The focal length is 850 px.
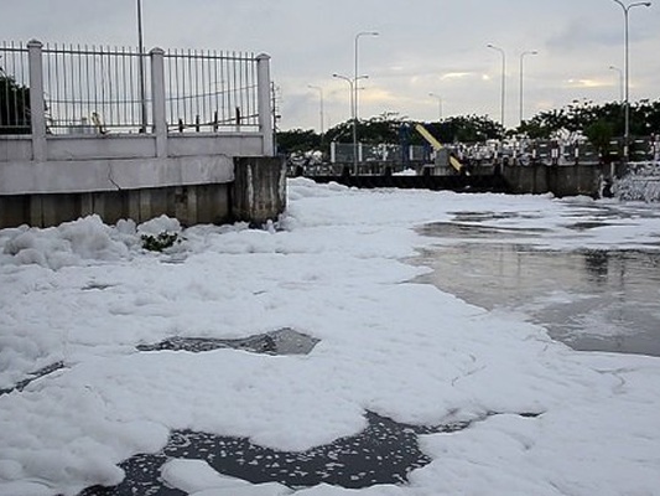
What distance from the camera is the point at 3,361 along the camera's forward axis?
645cm

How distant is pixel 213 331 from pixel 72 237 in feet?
20.0

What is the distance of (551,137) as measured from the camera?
75248 millimetres

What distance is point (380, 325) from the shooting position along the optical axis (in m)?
7.94

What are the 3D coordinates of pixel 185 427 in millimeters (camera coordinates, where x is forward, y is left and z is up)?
(5156, 886, -1094)

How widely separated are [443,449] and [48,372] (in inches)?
125

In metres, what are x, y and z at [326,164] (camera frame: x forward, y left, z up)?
(56.85, 0.25, 5.62)

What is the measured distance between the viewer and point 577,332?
7.58 m

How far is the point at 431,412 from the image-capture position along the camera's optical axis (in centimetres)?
539

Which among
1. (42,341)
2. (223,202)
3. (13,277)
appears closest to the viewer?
(42,341)

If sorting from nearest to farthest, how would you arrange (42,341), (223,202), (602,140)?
1. (42,341)
2. (223,202)
3. (602,140)

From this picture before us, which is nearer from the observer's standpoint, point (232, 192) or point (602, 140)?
point (232, 192)

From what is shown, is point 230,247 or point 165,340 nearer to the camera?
point 165,340

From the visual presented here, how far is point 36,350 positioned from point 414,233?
11625mm

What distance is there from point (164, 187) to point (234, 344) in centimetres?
859

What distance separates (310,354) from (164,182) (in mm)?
9034

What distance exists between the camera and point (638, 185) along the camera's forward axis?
31889 mm

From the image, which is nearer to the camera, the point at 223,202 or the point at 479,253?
the point at 479,253

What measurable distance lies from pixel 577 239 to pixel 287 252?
235 inches

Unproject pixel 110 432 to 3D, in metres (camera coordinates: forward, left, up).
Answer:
(4.91, 1.28, -1.07)

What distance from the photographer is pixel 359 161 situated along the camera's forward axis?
57.2m

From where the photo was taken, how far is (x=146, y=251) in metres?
13.8

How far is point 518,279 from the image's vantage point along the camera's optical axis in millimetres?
10788
